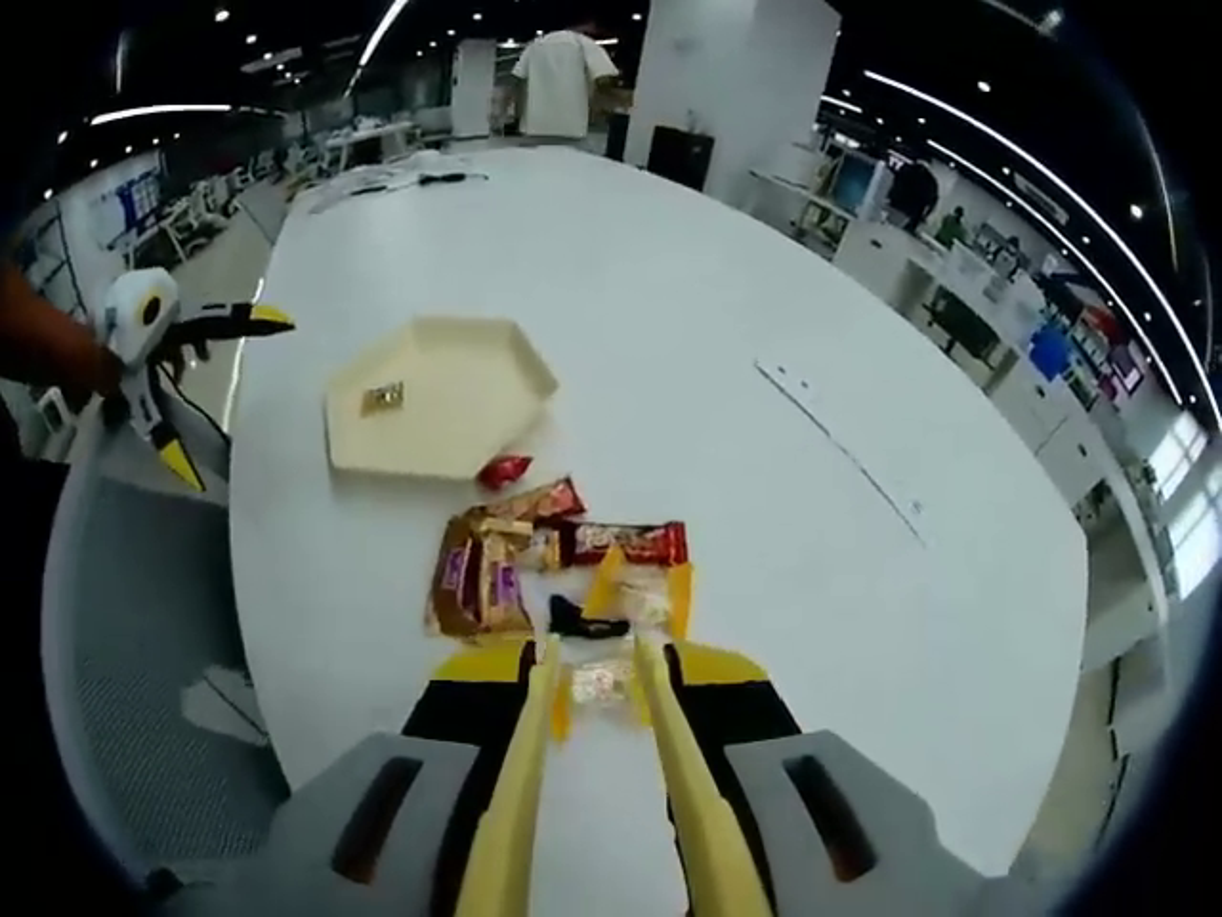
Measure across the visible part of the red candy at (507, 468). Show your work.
Actual size: about 4.1 cm
Opposite edges: (481, 483), (527, 457)
Size in pixels = sqrt((527 - 481)^2 + (483 - 457)^2) = 53 px
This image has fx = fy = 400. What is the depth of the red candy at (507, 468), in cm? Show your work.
Depth = focal length * actual size / size in pixels = 400 * 4.1 / 53 = 30.9 cm
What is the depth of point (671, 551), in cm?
28.0
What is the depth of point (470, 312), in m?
0.45
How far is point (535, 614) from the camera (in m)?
0.25
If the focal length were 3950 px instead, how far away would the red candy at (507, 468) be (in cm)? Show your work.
Depth = focal length * actual size / size in pixels = 3950 * 4.1 / 53 = 305.6 cm
